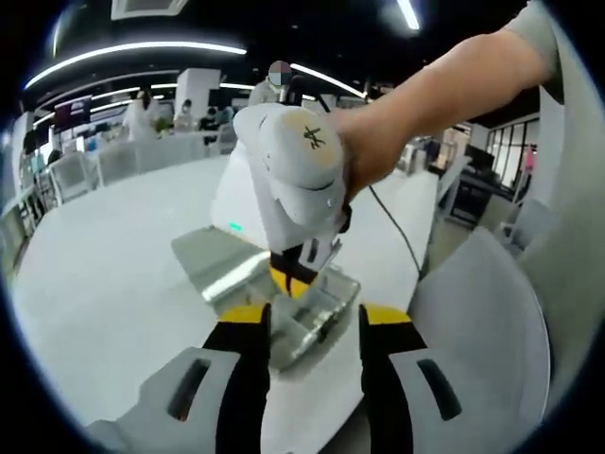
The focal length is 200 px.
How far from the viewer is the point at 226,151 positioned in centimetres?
256.0

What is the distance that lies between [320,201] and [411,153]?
52.09 inches

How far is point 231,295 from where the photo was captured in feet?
0.726

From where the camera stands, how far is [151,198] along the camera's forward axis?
1.752 feet

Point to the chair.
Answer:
(492, 322)

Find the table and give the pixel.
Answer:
[104,284]

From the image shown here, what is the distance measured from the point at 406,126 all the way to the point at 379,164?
4.0 centimetres

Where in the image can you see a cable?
[395,223]

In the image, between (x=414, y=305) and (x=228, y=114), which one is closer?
(x=414, y=305)

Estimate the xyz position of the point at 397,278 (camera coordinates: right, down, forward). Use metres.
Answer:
(0.166, 0.112, 0.345)

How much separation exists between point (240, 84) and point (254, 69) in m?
0.499

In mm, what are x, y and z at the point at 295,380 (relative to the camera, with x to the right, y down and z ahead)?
(-17, 182, 172)

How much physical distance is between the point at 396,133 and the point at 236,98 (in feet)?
16.367

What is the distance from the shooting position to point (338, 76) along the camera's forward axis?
4.070 meters

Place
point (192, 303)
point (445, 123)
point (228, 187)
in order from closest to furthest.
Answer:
point (228, 187), point (445, 123), point (192, 303)

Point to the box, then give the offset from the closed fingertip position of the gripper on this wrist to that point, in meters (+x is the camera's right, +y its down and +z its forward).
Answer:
(317, 312), offset (0.012, 0.083, 0.142)

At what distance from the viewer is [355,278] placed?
1.114 feet

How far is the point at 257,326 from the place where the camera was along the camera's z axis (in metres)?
0.078

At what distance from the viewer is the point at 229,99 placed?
3.027 meters

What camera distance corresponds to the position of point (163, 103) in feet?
11.034

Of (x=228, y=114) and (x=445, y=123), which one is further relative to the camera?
(x=228, y=114)
